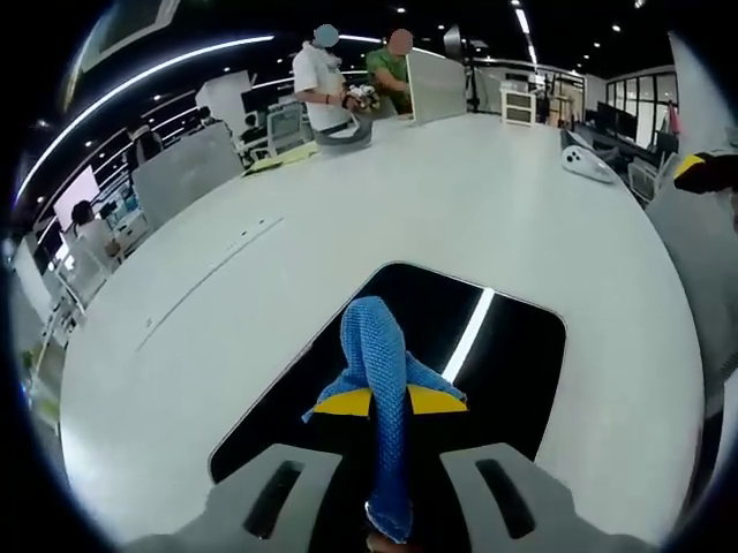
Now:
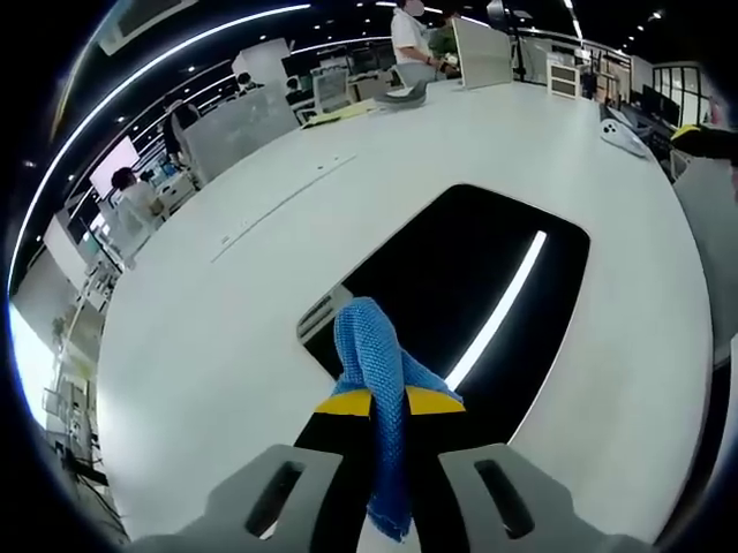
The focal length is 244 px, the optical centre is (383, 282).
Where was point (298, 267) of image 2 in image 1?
[210, 378]
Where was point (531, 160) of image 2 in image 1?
[487, 212]
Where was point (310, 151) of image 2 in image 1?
[244, 206]
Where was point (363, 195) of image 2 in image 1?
[282, 277]
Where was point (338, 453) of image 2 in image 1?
on the gripper
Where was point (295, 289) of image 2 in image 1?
[208, 408]
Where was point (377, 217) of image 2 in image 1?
[293, 313]
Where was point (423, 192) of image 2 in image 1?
[350, 275]
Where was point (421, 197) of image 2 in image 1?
[347, 283]
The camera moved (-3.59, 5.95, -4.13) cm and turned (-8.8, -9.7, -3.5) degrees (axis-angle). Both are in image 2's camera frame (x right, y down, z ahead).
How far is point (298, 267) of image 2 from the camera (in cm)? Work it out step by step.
Same point in image 1: (210, 378)
Lens distortion: too large to triangulate
Estimated depth ≈ 22.4 cm
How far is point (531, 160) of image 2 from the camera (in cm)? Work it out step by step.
Same point in image 1: (487, 212)
Lens distortion: too large to triangulate
Estimated depth ≈ 27.0 cm
